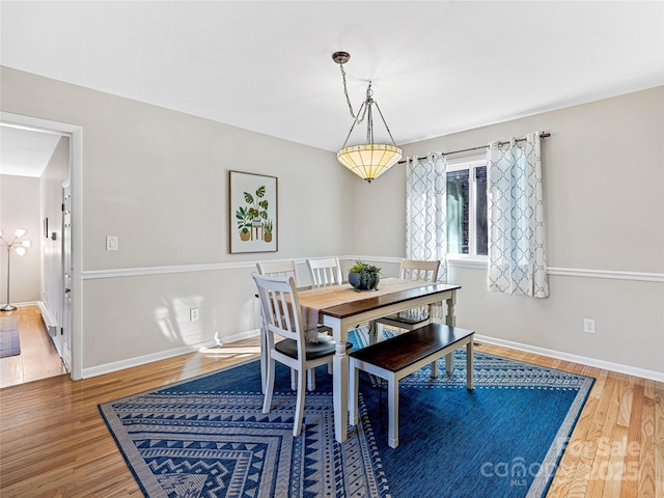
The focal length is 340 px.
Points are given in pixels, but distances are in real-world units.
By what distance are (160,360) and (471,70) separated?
3766 mm

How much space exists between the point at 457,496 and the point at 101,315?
3.03m

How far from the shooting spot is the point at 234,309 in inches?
156

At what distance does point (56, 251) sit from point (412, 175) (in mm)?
4483

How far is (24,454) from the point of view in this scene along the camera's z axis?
1917mm

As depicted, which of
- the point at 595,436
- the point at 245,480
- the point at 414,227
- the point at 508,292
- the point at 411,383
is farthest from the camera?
the point at 414,227

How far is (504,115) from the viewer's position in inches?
141

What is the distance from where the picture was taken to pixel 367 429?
2.18 m

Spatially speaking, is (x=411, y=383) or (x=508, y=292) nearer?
(x=411, y=383)

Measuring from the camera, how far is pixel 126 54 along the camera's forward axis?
2377mm

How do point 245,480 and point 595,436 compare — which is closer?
point 245,480

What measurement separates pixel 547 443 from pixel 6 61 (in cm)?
442

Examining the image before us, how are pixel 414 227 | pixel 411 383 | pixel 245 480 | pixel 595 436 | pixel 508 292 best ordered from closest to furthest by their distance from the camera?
pixel 245 480 → pixel 595 436 → pixel 411 383 → pixel 508 292 → pixel 414 227

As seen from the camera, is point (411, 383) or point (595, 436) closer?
point (595, 436)

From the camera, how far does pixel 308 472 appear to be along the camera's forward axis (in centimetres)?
178

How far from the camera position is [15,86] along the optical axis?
8.37 ft

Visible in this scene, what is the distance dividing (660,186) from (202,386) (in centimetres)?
414

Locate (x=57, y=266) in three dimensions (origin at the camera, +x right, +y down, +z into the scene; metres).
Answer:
(-3.22, 0.20, 4.00)

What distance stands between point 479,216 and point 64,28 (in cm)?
401

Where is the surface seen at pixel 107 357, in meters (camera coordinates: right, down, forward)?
(-2.00, 0.97, 3.03)

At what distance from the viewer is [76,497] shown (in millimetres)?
1604

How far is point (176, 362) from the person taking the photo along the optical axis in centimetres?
330

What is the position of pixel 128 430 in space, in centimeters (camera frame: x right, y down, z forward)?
(-130, 115, 216)
